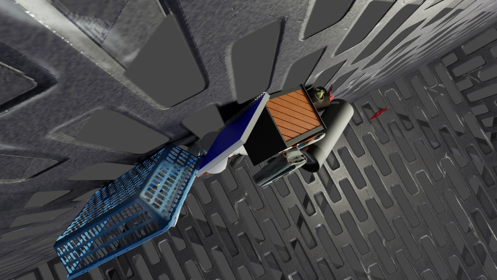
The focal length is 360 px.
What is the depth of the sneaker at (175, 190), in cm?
99.8
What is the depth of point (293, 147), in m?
0.976
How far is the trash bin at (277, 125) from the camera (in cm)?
96.1
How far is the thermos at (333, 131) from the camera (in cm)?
107.1
